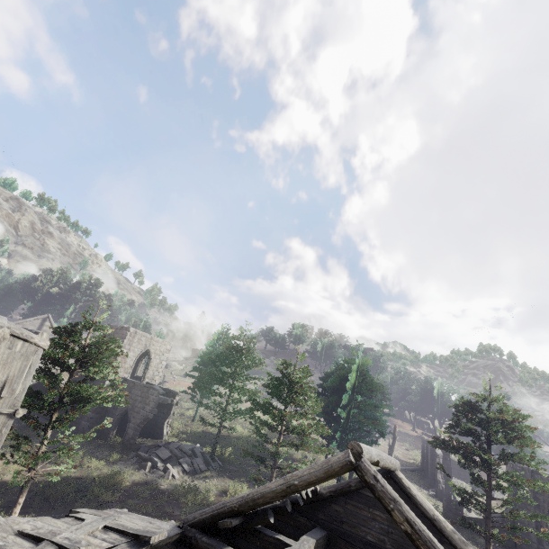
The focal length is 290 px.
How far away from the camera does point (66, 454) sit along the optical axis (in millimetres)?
13783

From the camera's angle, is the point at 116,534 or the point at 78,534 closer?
the point at 78,534

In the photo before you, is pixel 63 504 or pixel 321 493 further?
pixel 63 504

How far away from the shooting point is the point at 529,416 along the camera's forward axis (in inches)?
759

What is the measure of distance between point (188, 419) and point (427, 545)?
106 ft

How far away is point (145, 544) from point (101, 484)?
573 inches

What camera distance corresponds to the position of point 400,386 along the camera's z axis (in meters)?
77.0

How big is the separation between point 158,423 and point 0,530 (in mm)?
22678

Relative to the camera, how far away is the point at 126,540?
21.6 feet

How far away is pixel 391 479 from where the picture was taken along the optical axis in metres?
10.4

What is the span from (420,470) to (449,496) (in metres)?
10.2

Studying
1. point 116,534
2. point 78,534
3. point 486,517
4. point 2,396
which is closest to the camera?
point 78,534

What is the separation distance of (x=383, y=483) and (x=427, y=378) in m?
68.0

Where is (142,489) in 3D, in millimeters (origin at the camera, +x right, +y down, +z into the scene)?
(-7909, 12895, 17091)

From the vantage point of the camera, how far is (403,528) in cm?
608

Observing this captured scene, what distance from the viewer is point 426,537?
19.3 feet

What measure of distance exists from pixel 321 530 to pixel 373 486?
17.6 ft

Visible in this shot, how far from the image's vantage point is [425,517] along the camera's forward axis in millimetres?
9475

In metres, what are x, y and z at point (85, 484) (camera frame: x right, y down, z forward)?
(-11.37, 12.64, 17.06)

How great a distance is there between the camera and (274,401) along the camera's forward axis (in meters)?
54.5

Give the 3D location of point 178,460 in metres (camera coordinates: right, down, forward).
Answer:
(-7.16, 13.90, 21.30)

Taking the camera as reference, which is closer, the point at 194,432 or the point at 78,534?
the point at 78,534

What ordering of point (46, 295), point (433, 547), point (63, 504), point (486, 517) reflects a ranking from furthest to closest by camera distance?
point (46, 295) > point (486, 517) > point (63, 504) > point (433, 547)
